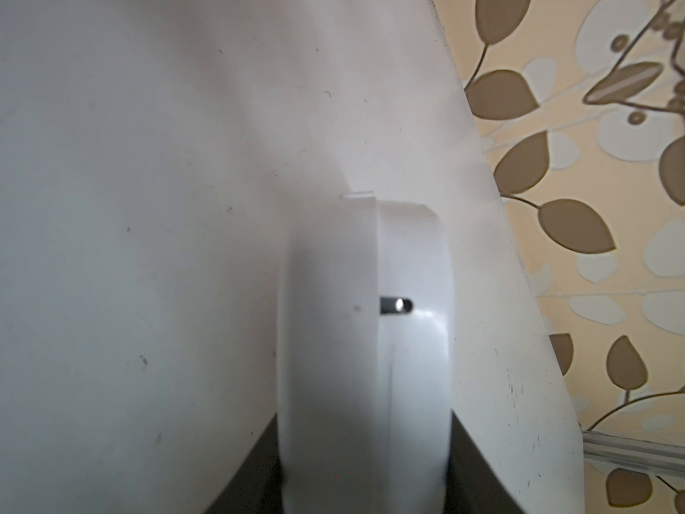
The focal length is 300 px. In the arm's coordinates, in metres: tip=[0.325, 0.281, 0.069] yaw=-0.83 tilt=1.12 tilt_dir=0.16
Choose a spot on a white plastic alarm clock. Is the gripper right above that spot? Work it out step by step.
White plastic alarm clock: at (364, 328)
Going straight down, the gripper lands at: (259, 403)
Error right in the picture ≈ -0.033 m, ignoring height (the point only appears right of the landing spot because of the viewpoint)
Error up in the picture ≈ 0.019 m
Picture right, in the arm's axes = (cos(yaw), sin(yaw)) = (cos(-0.83), sin(-0.83)) = (0.675, -0.738)
Picture up, in the arm's axes = (-sin(yaw), cos(yaw)) = (0.738, 0.675)
Move = error right × picture right + error up × picture up = -0.033 × (0.675, -0.738) + 0.019 × (0.738, 0.675) = (-0.008, 0.037) m
Goal = tip + move = (0.325, 0.281) + (-0.008, 0.037) = (0.317, 0.318) m
Length of the move = √((-0.008)² + 0.037²) = 0.038 m
Lined up (within 0.02 m)? 0.038 ≥ 0.02, so no
